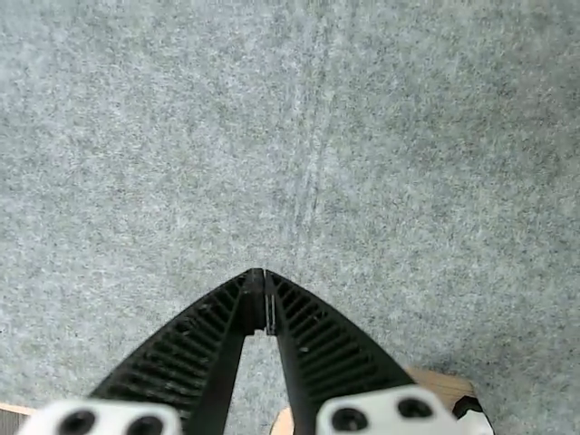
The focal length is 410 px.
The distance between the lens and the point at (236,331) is 11.1 cm.
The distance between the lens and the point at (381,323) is 24.4 cm.
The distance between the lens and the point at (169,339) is 9.7 cm.
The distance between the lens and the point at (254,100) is 21.9 cm.
